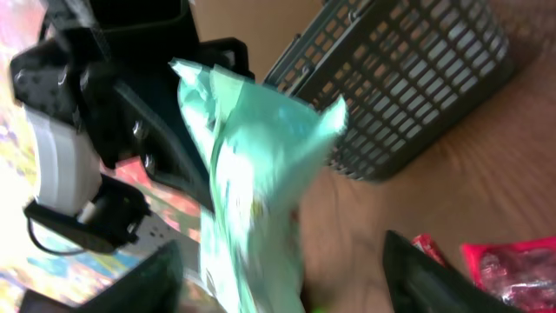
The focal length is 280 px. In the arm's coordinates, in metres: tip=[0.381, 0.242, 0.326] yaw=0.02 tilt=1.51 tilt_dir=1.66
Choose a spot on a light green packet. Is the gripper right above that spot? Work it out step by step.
Light green packet: pixel (263, 138)
Where the gripper would land: (274, 258)
Offset right in the picture ~ 0.031 m, ignoring height (the point only appears left of the landing spot because of the viewpoint)
Offset up in the picture ~ 0.003 m
Picture right, in the arm's axes = (cos(yaw), sin(yaw)) = (cos(0.02), sin(0.02)) = (1.000, 0.020)
Picture up, in the arm's axes = (-sin(yaw), cos(yaw)) = (-0.020, 1.000)
Move = offset right * picture right + offset up * picture up = 0.031 * (1.000, 0.020) + 0.003 * (-0.020, 1.000) = (0.031, 0.004) m
Target = tip + move = (0.381, 0.242) + (0.031, 0.004) = (0.412, 0.246) m
Distance to move = sqrt(0.031**2 + 0.004**2) = 0.031 m
Lined up (within 0.02 m)? 0.031 >= 0.02, so no
